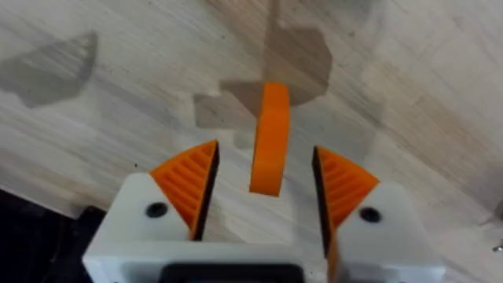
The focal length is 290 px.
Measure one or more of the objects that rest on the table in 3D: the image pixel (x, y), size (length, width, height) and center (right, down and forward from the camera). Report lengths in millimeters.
1. orange rectangular block: [273, 127]; [41, 20, 88]; [14, -10, 208] mm

